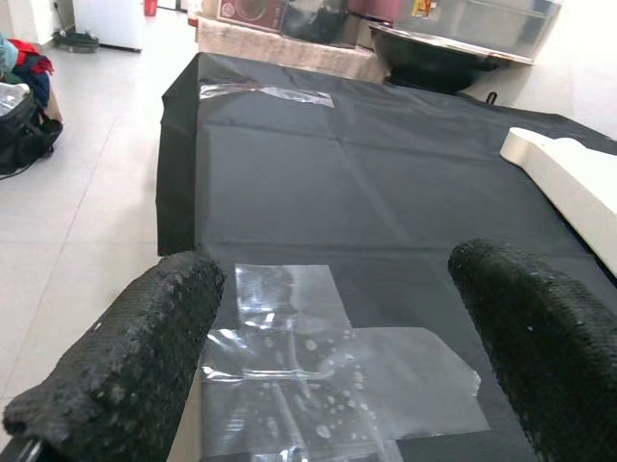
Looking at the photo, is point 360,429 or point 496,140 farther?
point 496,140

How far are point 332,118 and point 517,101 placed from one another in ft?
2.62

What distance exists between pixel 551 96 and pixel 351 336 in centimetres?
102.8

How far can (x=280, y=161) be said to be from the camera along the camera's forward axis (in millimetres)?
350

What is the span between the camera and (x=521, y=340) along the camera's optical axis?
7.4 cm

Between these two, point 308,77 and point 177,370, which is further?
point 308,77

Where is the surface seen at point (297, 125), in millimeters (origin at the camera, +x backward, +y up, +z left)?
(-436, 117, 16)

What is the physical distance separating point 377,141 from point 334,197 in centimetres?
16.3

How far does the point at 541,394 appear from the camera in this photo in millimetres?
69

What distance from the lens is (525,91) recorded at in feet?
3.37

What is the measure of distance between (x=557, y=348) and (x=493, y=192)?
368 mm

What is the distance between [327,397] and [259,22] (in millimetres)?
1193

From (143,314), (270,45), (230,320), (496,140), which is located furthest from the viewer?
(270,45)

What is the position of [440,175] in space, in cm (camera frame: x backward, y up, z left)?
(-40.2, 5.7, -13.2)

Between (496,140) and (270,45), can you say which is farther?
(270,45)

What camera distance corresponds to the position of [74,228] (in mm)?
1248

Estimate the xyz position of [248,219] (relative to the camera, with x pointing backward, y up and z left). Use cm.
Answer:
(-26.2, 0.7, 4.2)

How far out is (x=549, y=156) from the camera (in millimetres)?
446

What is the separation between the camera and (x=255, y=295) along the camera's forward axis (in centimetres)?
20.2

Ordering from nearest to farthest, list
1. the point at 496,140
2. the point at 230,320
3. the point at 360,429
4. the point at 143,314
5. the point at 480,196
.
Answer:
the point at 143,314
the point at 360,429
the point at 230,320
the point at 480,196
the point at 496,140

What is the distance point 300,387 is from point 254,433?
2.7cm

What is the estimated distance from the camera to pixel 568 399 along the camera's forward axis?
0.06 metres

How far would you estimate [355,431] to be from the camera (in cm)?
15.0
